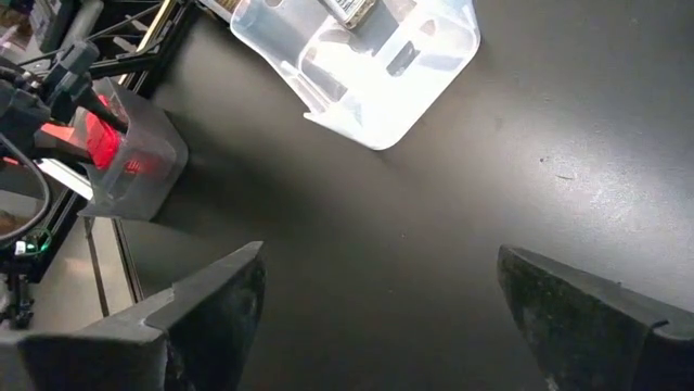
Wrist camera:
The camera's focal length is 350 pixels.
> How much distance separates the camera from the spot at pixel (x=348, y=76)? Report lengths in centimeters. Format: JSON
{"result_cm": 33.3}
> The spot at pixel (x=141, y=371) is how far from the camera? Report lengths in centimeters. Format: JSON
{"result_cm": 5.4}
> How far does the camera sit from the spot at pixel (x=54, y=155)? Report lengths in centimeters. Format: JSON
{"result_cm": 40.2}
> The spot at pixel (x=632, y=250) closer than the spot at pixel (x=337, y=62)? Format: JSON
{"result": true}
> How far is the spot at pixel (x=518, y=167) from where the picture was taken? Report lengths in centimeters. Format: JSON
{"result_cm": 22.3}
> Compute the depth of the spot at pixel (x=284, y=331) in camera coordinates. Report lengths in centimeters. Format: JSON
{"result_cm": 29.8}
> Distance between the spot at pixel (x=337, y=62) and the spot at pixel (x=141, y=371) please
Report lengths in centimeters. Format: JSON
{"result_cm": 33.5}
